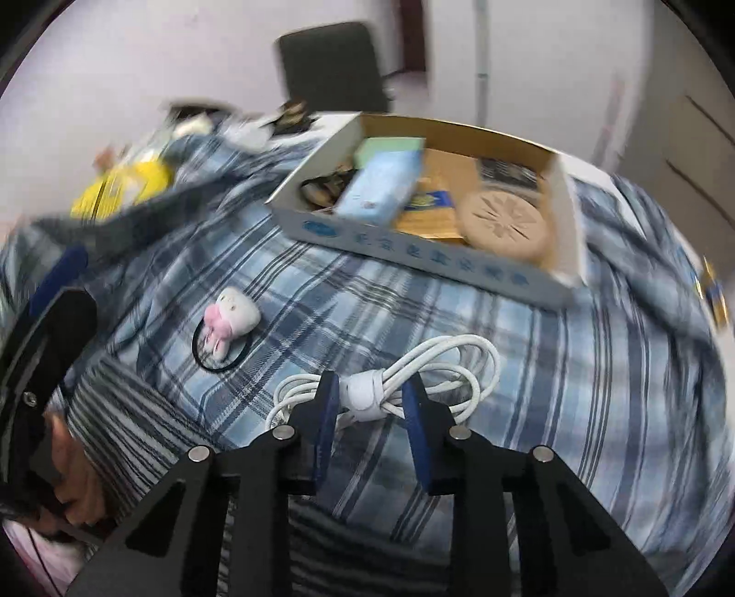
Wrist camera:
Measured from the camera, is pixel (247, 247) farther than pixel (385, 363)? yes
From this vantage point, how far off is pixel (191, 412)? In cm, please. about 16.3 cm
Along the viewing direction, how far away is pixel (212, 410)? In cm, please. about 15.8 cm
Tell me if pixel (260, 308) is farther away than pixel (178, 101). no
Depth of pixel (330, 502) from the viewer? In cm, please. about 13.0 cm
